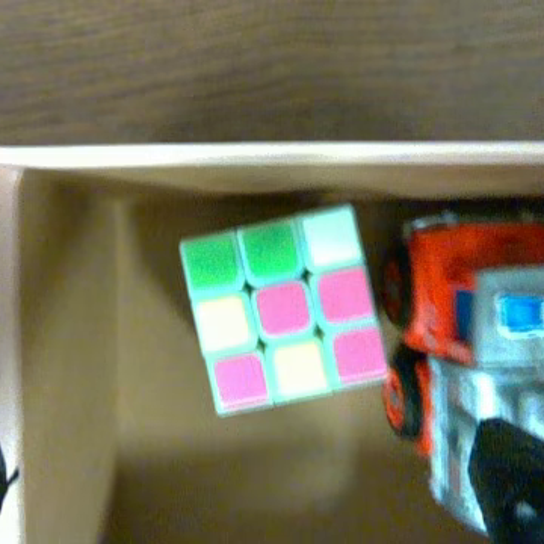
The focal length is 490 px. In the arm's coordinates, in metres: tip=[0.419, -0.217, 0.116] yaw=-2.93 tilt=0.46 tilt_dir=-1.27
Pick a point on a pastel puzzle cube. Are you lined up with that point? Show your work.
Pastel puzzle cube: at (277, 280)
Spot straight below the gripper: (250, 378)
Offset right in the image ≈ 0.008 m
Offset up in the image ≈ 0.032 m
Image right, in the arm's axes = (cos(yaw), sin(yaw)) = (cos(-2.93), sin(-2.93)) = (-0.978, -0.210)
Image up, in the arm's axes = (-sin(yaw), cos(yaw)) = (0.210, -0.978)
Move = offset right × image right + offset up × image up = 0.008 × (-0.978, -0.210) + 0.032 × (0.210, -0.978) = (-0.001, -0.033) m
Goal = tip + move = (0.419, -0.217) + (-0.001, -0.033) = (0.418, -0.250) m
Length of the move = √((-0.001)² + (-0.033)²) = 0.033 m
Lined up (within 0.02 m)? 0.033 ≥ 0.02, so no
